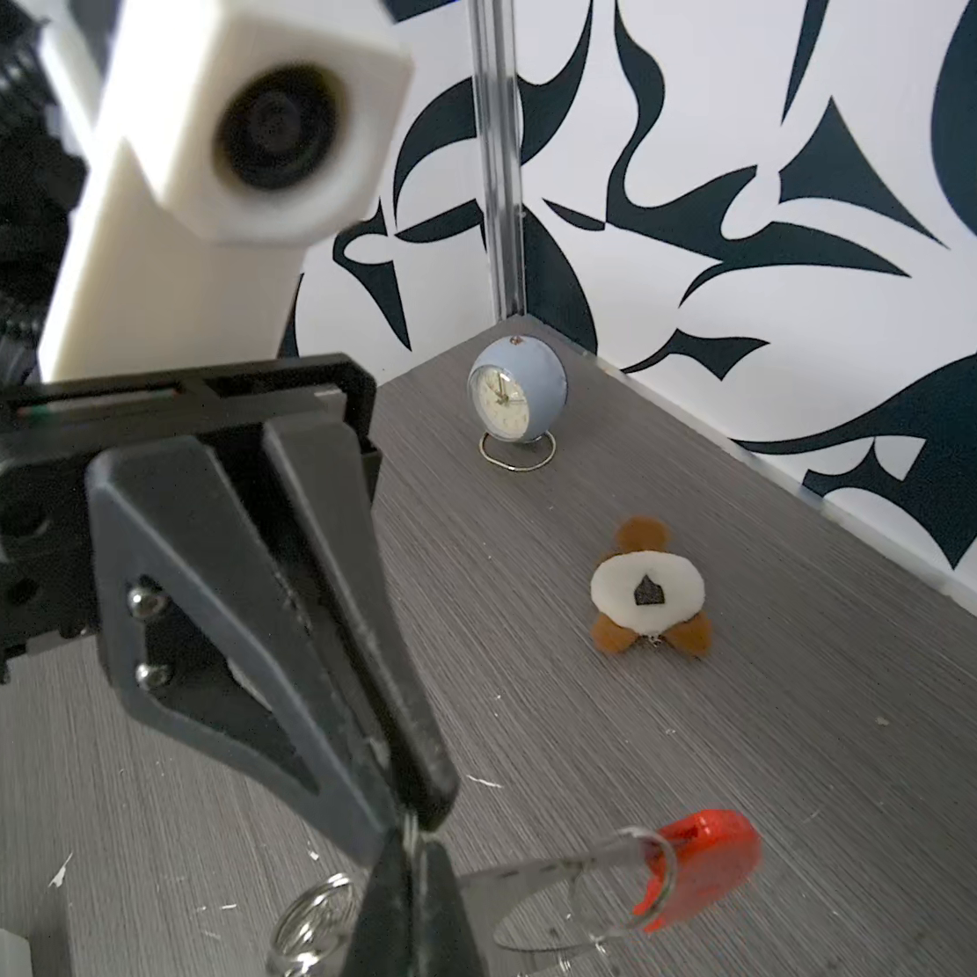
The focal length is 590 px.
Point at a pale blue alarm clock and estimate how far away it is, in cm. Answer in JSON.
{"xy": [516, 382], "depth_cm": 50.8}
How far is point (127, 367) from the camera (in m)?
0.12
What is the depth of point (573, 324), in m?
0.70
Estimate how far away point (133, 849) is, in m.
0.40
